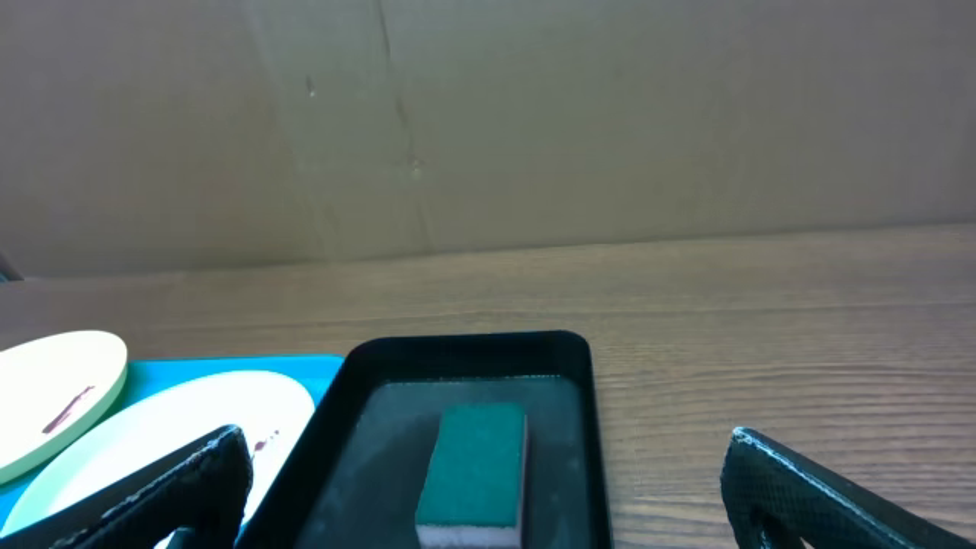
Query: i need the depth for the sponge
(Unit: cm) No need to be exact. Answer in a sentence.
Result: I'd estimate 26 cm.
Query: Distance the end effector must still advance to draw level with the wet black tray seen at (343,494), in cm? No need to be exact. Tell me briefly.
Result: Around 16 cm forward.
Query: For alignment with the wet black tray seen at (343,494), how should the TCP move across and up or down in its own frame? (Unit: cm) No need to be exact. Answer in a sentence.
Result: Move the gripper 9 cm to the left and 19 cm down.
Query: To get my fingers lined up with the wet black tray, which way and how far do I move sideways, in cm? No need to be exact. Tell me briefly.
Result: About 9 cm to the left, I think.
